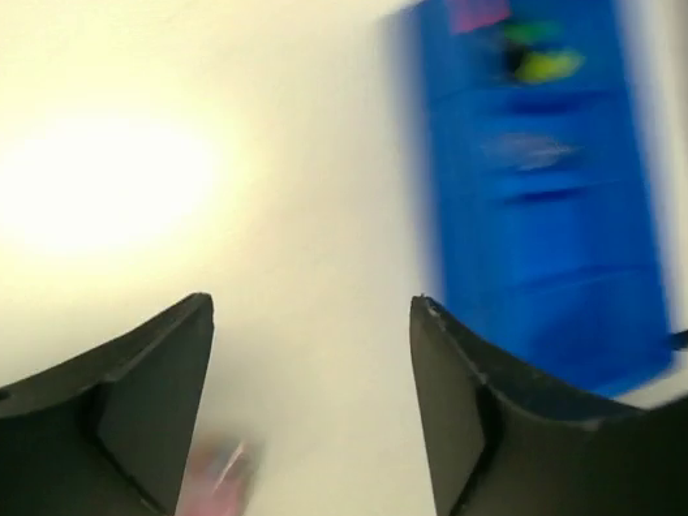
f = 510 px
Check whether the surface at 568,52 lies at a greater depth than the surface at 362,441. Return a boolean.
true
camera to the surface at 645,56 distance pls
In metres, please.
The surface at 645,56 appears at a camera distance of 0.600 m.
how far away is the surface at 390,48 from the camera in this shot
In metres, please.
The depth of the surface at 390,48 is 0.432 m.
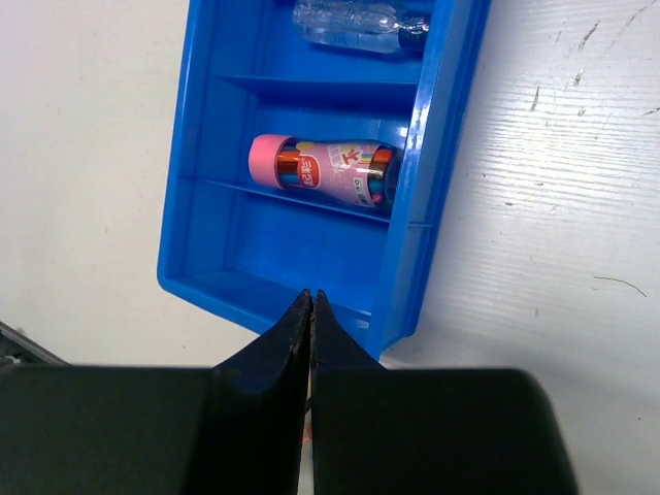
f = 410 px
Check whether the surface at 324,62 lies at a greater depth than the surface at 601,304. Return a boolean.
true
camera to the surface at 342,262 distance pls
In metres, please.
The surface at 342,262 appears at a camera distance of 0.334 m.
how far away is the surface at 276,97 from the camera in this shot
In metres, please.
The depth of the surface at 276,97 is 0.344 m.
